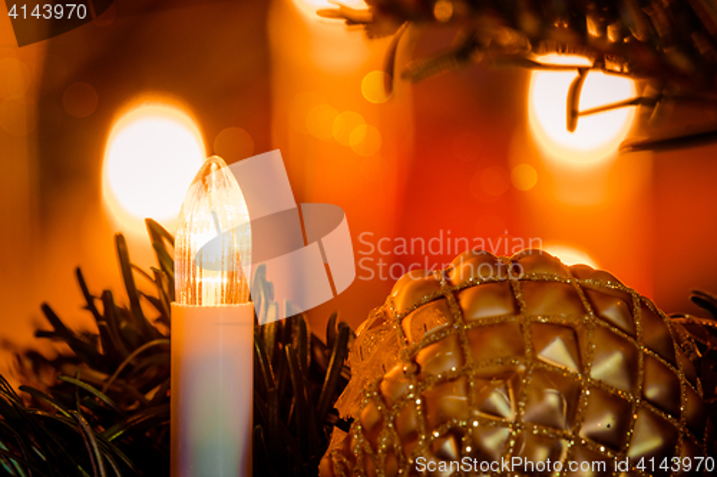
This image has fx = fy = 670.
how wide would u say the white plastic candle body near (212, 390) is 16 mm
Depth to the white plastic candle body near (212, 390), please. 131 mm
